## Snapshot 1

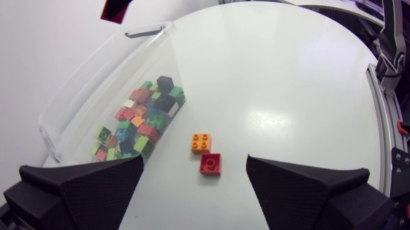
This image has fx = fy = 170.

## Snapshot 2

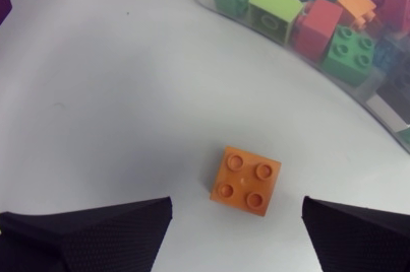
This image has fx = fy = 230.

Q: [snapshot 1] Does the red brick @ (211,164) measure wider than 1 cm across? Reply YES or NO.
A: YES
